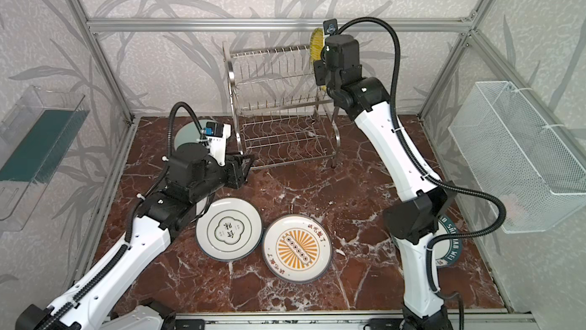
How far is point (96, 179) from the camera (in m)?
1.064
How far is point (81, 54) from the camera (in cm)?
97.6
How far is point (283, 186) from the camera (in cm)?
103.1
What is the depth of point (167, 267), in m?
0.866
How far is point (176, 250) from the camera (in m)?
0.892
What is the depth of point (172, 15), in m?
0.961
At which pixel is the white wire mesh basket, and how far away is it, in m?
(514, 179), 0.807 m
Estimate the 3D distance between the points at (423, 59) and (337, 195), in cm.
57.9
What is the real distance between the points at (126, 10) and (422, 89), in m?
1.085
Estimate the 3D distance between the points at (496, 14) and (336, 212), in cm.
75.2
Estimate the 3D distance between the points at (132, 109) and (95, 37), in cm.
33.2
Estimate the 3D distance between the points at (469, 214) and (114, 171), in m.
1.230
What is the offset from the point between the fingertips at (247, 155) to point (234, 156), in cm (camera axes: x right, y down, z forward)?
-2.4, -0.2, -8.1
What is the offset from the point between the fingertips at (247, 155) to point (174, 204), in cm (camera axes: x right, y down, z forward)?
-12.2, 7.8, -20.0
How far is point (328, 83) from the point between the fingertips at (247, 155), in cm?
25.6
